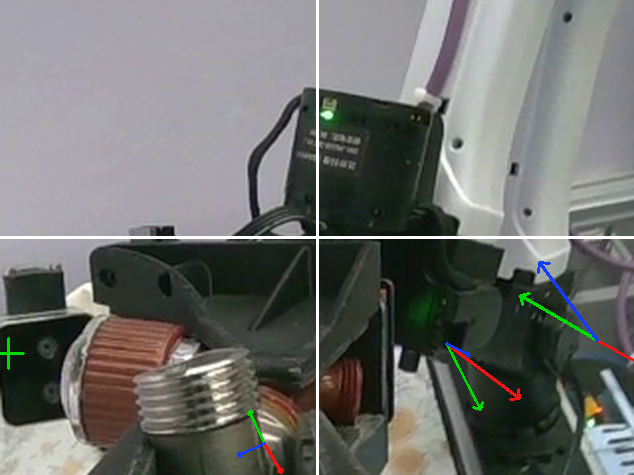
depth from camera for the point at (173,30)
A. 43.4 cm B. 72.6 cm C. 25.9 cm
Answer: B. 72.6 cm
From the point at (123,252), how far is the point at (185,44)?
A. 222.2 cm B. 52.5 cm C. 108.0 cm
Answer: B. 52.5 cm
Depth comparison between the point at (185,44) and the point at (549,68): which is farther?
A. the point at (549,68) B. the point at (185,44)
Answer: B. the point at (185,44)
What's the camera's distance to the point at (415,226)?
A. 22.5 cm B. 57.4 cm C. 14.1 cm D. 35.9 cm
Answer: D. 35.9 cm
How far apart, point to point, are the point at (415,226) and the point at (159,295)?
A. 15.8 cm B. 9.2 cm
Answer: A. 15.8 cm
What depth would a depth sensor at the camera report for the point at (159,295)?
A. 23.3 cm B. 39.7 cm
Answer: A. 23.3 cm
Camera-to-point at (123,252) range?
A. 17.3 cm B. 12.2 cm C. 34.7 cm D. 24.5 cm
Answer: D. 24.5 cm
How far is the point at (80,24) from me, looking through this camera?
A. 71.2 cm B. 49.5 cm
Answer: A. 71.2 cm
